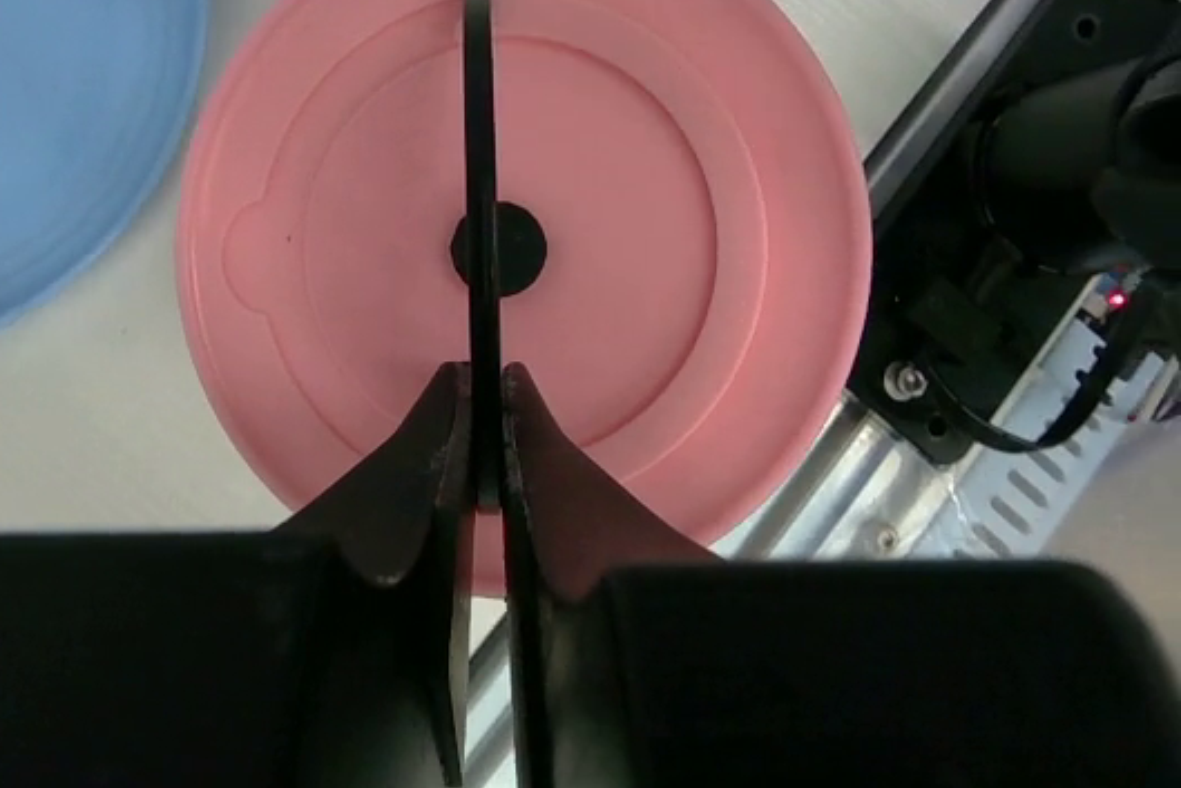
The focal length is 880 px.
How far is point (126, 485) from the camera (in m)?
0.26
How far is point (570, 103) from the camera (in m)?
0.16
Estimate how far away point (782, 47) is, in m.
0.15
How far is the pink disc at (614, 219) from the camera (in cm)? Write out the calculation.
Real span ≈ 12.2 cm
Endpoints: (185, 182), (870, 241)
Span in pixels = √((870 − 185)² + (241 − 182)²) = 688 px
Depth = focal length × real span ÷ span in pixels = 880 × 12.2 ÷ 688 = 15.6 cm
